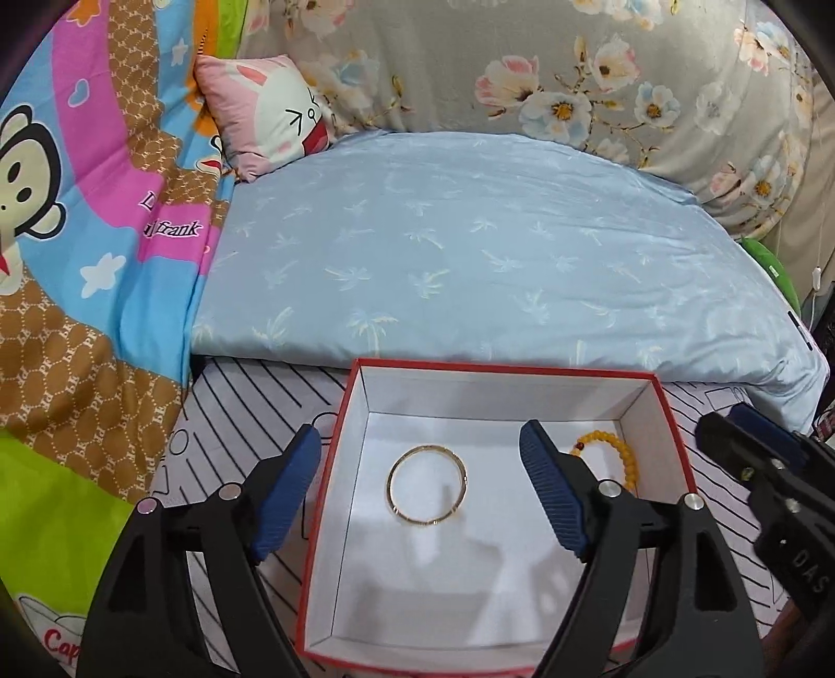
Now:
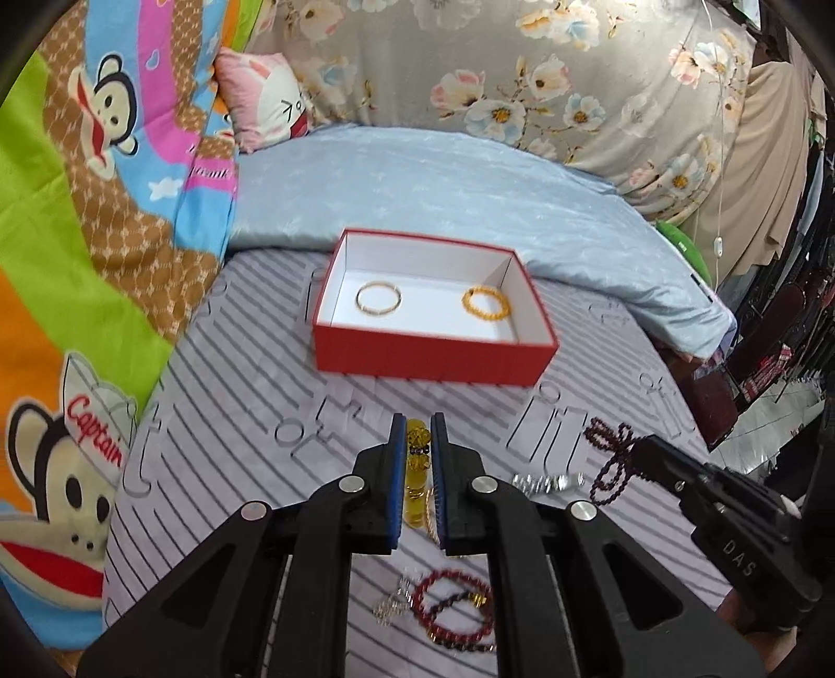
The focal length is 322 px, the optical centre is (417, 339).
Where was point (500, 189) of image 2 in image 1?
[585, 215]
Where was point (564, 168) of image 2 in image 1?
[638, 173]
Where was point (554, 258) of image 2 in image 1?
[686, 348]
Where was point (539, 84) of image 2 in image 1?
[603, 71]
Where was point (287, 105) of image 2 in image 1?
[295, 114]
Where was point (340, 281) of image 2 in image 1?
[357, 450]
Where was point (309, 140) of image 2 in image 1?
[328, 155]
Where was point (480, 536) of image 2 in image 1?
on the gripper
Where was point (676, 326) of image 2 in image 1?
[790, 404]
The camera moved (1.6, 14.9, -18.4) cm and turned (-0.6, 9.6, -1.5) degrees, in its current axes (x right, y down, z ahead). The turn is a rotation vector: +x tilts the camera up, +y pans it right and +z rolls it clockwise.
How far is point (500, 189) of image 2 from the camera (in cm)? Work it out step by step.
Same point in image 1: (585, 215)
Lens distortion: too large to triangulate
Depth ≈ 70.7 cm
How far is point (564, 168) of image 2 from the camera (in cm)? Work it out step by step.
Same point in image 1: (638, 173)
Lens distortion: too large to triangulate
Depth ≈ 103.4 cm
